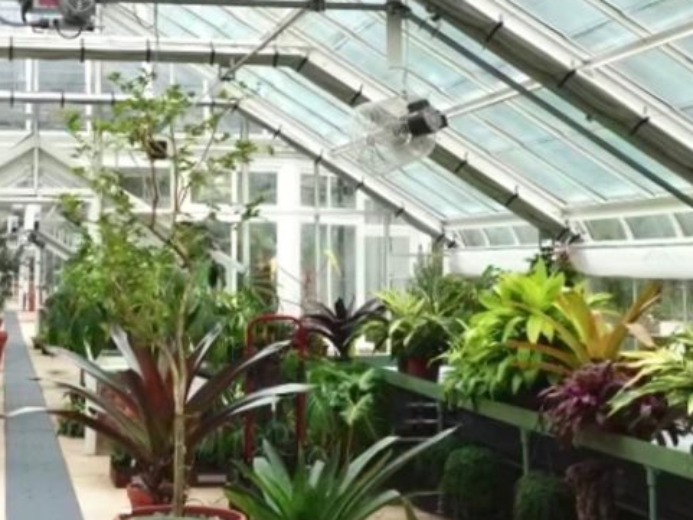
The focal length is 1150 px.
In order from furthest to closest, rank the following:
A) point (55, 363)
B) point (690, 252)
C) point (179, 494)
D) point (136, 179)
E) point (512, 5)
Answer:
point (55, 363) → point (136, 179) → point (690, 252) → point (512, 5) → point (179, 494)

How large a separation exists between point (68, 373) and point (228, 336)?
7.65 metres

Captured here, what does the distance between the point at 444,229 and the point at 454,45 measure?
6252mm

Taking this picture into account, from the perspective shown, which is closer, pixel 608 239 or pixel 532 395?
pixel 532 395

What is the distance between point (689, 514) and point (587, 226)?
7.28 m

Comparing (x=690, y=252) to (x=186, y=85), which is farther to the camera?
(x=186, y=85)

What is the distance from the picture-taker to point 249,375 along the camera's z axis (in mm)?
7750

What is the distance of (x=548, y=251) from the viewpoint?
420 inches

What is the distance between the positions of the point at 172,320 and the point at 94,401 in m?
0.84

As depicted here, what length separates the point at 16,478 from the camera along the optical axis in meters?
7.78

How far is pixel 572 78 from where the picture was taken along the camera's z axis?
851 cm

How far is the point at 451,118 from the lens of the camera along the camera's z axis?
11191 mm

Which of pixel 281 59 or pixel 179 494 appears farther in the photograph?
pixel 281 59

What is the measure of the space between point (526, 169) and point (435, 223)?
10.7 feet

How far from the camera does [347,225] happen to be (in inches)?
568

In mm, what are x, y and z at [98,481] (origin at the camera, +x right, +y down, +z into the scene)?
(-1711, 1530, 7764)

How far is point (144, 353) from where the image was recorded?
15.6 ft

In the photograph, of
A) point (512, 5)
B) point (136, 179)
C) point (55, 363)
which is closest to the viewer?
point (512, 5)

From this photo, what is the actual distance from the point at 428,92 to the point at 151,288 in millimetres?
6269

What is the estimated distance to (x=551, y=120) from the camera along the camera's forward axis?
10.1m

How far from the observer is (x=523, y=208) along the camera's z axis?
39.6 ft

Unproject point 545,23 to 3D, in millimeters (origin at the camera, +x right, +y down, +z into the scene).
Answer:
(1400, -1670, 8450)

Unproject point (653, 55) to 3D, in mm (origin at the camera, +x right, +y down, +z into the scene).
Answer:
(2059, -1371, 8072)
